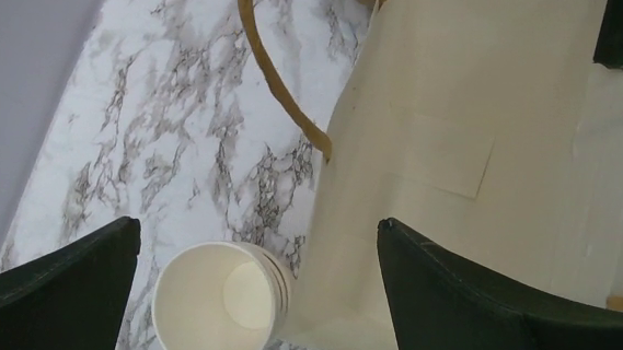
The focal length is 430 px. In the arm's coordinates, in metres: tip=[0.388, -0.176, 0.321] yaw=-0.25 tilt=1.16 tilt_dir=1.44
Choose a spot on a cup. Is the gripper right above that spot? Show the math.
Cup: pixel (220, 302)
Where the gripper would land: (350, 272)
Gap right in the picture ≈ -0.109 m
Gap up in the picture ≈ -0.028 m
Picture right, in the arm's axes = (cos(yaw), sin(yaw)) = (cos(-0.25), sin(-0.25)) = (0.969, -0.247)
Picture up, in the arm's axes = (-sin(yaw), cos(yaw)) = (0.247, 0.969)
Move = gap right × picture right + gap up × picture up = -0.109 × (0.969, -0.247) + (-0.028) × (0.247, 0.969) = (-0.113, 0.000) m
Target = tip + move = (0.388, -0.176) + (-0.113, 0.000) = (0.275, -0.176) m
Length of the move = √((-0.113)² + 0.000²) = 0.113 m
Lined up (within 0.02 m)? 0.113 ≥ 0.02, so no
